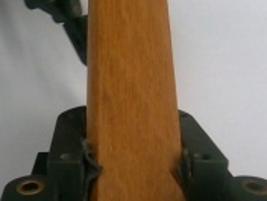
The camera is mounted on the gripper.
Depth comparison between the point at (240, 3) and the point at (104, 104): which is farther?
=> the point at (240, 3)
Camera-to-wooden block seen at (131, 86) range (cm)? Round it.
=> 9 centimeters
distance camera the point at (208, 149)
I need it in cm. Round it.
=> 9 centimeters
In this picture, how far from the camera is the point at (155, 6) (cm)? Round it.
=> 10 centimeters
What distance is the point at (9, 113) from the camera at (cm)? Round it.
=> 24 centimeters
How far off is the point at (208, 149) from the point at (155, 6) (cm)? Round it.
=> 4 centimeters
